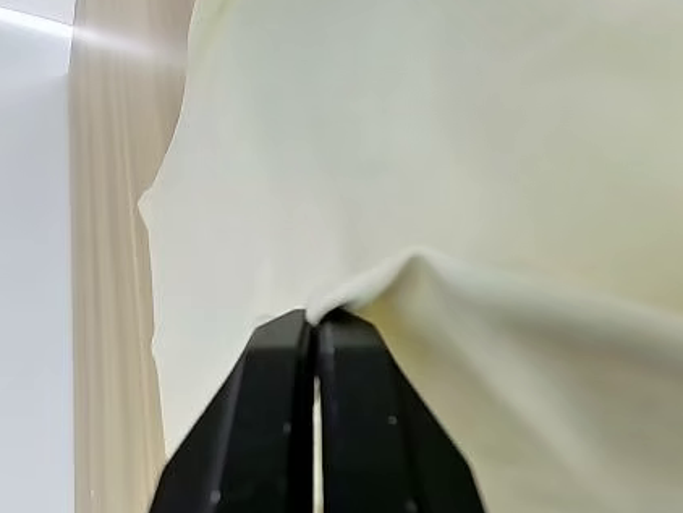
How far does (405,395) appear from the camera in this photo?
0.227 feet

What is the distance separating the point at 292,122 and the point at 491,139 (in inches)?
3.88

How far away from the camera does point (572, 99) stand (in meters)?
0.132

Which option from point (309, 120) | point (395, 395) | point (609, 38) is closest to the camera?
point (395, 395)

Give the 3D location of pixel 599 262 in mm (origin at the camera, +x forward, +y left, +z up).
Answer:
(120, -60, -2)

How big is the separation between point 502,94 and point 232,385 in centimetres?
11.8

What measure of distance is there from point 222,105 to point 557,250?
20.0 centimetres

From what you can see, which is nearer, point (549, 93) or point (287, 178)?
point (549, 93)

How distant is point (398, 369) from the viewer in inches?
2.90

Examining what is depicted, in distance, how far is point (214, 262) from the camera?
25.4cm

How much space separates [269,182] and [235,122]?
5.3 centimetres

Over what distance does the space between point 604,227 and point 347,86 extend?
111 mm

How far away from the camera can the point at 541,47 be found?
139 mm

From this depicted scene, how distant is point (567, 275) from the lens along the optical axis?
0.122 meters

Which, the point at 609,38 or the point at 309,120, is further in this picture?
the point at 309,120

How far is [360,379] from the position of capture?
7.1 cm

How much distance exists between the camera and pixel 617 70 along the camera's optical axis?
0.126 m

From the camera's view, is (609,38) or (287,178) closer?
(609,38)

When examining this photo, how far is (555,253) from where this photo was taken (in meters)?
0.126

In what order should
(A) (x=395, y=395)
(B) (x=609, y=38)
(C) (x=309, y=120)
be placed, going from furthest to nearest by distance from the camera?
(C) (x=309, y=120), (B) (x=609, y=38), (A) (x=395, y=395)

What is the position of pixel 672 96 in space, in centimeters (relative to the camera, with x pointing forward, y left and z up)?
(11.8, -7.5, 3.6)

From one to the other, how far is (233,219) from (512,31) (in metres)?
0.149

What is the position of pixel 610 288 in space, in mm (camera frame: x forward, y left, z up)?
(116, -61, -7)
